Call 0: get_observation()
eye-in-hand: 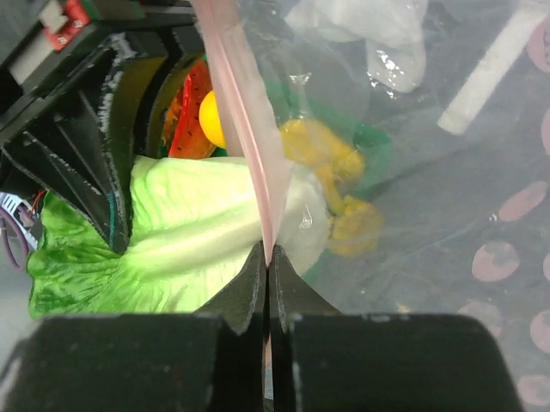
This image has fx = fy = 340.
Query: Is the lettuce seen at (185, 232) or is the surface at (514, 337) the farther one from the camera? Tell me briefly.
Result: The surface at (514, 337), by depth.
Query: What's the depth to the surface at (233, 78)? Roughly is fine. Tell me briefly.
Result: I'd say 13 cm.
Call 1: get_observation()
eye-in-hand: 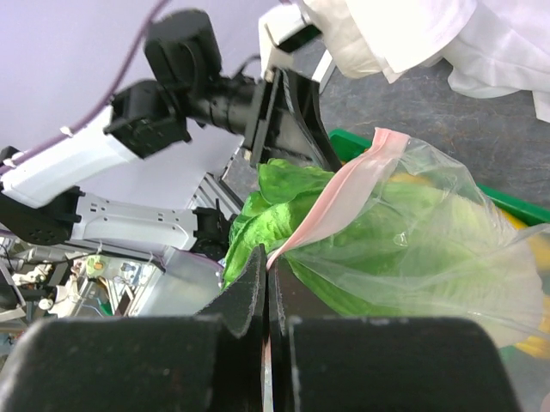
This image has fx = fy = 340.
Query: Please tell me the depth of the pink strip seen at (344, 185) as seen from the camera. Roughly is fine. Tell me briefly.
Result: Somewhere near 15 cm.
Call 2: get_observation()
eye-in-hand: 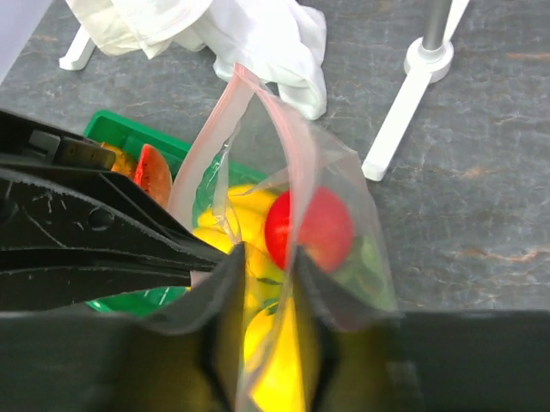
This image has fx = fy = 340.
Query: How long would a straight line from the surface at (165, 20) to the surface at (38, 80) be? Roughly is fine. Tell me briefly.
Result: I get 53 cm.
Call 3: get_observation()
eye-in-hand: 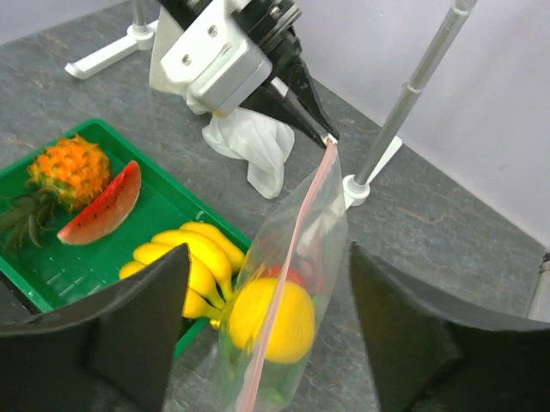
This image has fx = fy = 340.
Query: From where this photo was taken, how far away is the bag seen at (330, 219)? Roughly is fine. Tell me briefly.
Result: About 30 cm.
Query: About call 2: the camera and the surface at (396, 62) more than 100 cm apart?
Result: no
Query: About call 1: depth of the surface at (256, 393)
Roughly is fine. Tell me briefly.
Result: Estimated at 6 cm.
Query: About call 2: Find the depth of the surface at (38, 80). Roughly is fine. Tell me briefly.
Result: Estimated at 63 cm.
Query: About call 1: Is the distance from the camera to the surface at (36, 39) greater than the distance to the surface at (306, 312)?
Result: yes
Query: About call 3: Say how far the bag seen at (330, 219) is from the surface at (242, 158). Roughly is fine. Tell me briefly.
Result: About 38 cm.
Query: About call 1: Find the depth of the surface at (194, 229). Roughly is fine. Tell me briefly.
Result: Estimated at 60 cm.
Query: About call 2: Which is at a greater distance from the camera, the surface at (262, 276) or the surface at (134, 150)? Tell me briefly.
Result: It would be the surface at (134, 150).
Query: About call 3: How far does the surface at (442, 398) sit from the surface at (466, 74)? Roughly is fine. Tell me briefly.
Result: Best guess: 69 cm.
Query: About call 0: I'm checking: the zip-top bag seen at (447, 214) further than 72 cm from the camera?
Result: no
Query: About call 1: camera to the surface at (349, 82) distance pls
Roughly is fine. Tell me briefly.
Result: Depth: 66 cm.
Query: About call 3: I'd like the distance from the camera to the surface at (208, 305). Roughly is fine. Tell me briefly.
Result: I'd say 42 cm.
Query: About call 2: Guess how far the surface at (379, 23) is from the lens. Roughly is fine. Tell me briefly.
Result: 49 cm.
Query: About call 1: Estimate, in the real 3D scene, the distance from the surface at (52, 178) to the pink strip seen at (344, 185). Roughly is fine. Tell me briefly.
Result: That's roughly 41 cm.
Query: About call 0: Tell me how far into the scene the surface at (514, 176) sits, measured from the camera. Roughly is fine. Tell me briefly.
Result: About 35 cm from the camera.
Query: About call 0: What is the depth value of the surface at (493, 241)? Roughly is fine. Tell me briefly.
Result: About 34 cm from the camera.
